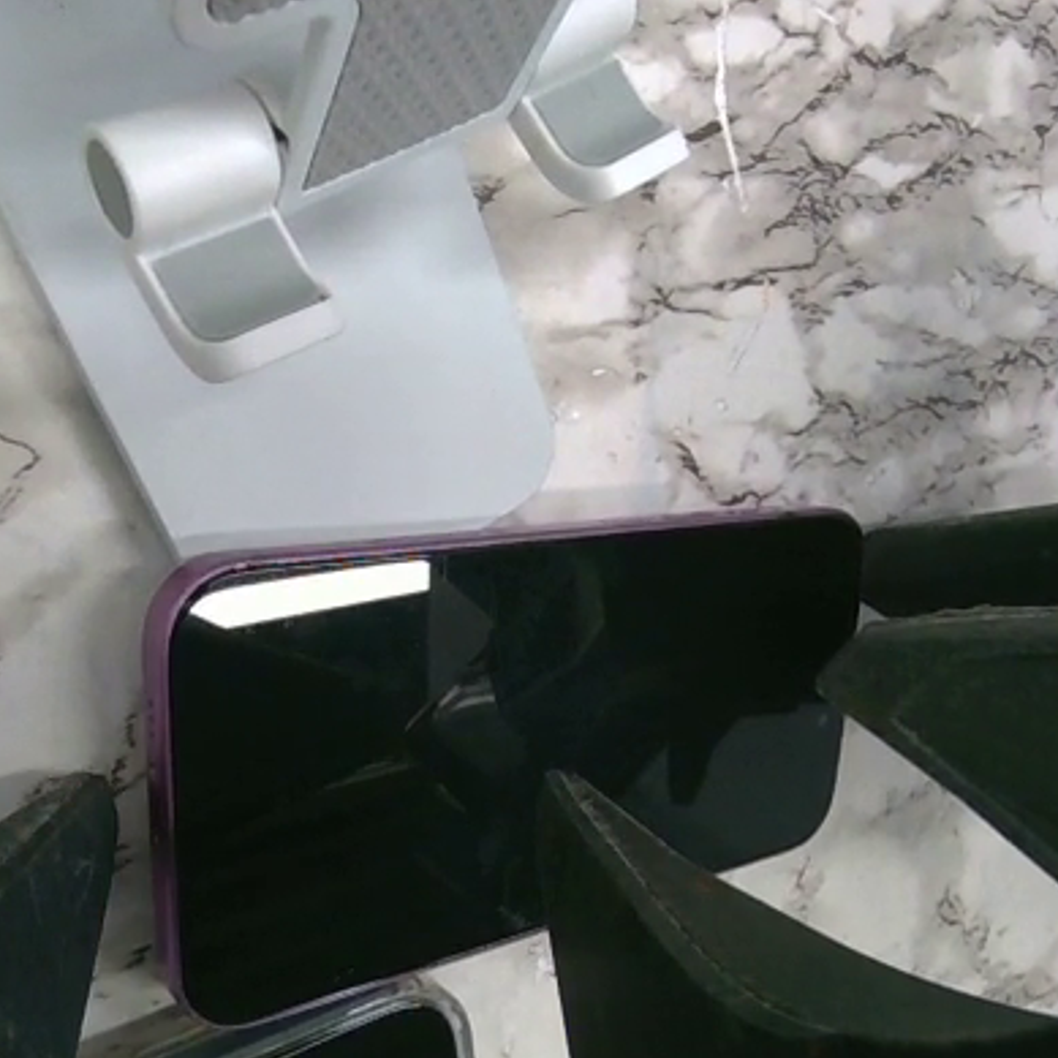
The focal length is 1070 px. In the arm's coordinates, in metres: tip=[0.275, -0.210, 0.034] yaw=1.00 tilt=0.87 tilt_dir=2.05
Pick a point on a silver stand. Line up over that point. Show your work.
Silver stand: at (308, 297)
Where the gripper would land: (303, 787)
Error right in the picture ~ -0.018 m
Error up in the picture ~ 0.061 m
Picture right, in the arm's axes = (cos(yaw), sin(yaw)) = (cos(1.00), sin(1.00)) = (0.540, 0.841)
Picture up, in the arm's axes = (-sin(yaw), cos(yaw)) = (-0.841, 0.540)
Move = error right * picture right + error up * picture up = -0.018 * (0.540, 0.841) + 0.061 * (-0.841, 0.540) = (-0.061, 0.018) m
New position = tip + move = (0.275, -0.210) + (-0.061, 0.018) = (0.214, -0.192) m
Length of the move = sqrt((-0.061)**2 + 0.018**2) = 0.064 m
Already lined up (within 0.02 m)? 0.064 >= 0.02, so no
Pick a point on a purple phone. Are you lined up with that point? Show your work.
Purple phone: at (447, 732)
Where the gripper would land: (303, 787)
Error right in the picture ~ 0.025 m
Error up in the picture ~ 0.005 m
Picture right, in the arm's axes = (cos(yaw), sin(yaw)) = (cos(1.00), sin(1.00)) = (0.540, 0.841)
Picture up, in the arm's axes = (-sin(yaw), cos(yaw)) = (-0.841, 0.540)
Move = error right * picture right + error up * picture up = 0.025 * (0.540, 0.841) + 0.005 * (-0.841, 0.540) = (0.009, 0.024) m
New position = tip + move = (0.275, -0.210) + (0.009, 0.024) = (0.284, -0.186) m
Length of the move = sqrt(0.009**2 + 0.024**2) = 0.026 m
Lined up (within 0.02 m)? 0.026 >= 0.02, so no
